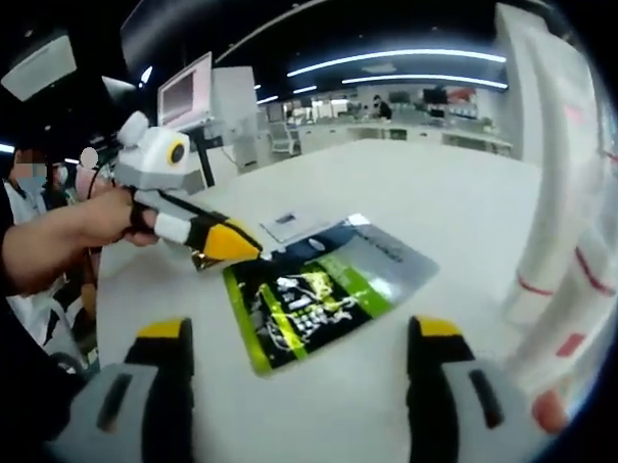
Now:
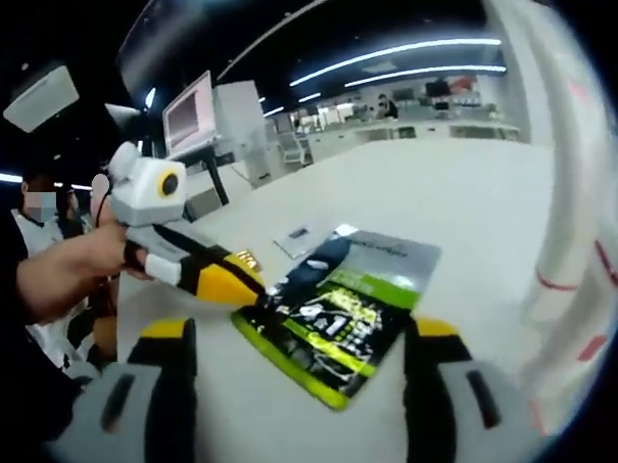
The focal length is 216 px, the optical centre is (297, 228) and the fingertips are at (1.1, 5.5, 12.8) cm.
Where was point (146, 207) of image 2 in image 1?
[156, 172]
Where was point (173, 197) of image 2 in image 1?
[178, 166]
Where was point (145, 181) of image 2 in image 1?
[157, 147]
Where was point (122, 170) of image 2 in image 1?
[132, 137]
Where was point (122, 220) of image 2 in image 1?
[129, 184]
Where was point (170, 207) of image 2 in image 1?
[175, 176]
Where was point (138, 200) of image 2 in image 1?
[149, 165]
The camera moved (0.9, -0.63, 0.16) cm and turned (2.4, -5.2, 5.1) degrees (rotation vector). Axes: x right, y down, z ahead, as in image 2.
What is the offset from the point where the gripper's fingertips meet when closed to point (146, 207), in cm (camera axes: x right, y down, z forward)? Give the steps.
Match in image 1: (156, 172)
Lens distortion: too large to triangulate
Estimated depth: about 16.1 cm
Right of the camera: about -13.8 cm
Down from the camera: about -1.9 cm
Offset = (right, down, depth) - fingertips = (-13.8, -1.9, 16.1) - (1.1, 5.5, 12.8) = (-14.9, -7.4, 3.3) cm
If I closed now, would that point be between the fingertips? no
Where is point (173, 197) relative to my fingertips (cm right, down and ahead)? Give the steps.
Match in image 1: (178, 166)
Lens distortion: too large to triangulate
Estimated depth: about 19.0 cm
Right of the camera: about -12.5 cm
Down from the camera: about -3.1 cm
Offset = (right, down, depth) - fingertips = (-12.5, -3.1, 19.0) - (1.1, 5.5, 12.8) = (-13.6, -8.6, 6.2) cm
If I closed now, would that point be between the fingertips? no
